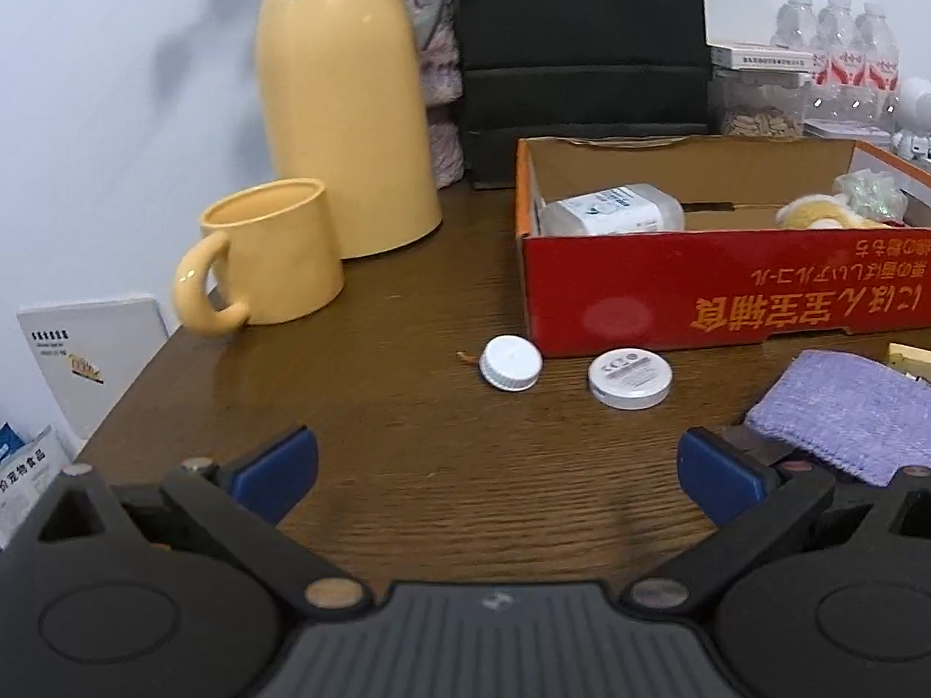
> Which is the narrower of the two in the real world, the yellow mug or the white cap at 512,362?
the white cap
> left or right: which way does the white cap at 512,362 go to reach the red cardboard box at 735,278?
right
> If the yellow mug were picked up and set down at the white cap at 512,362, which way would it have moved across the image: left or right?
right
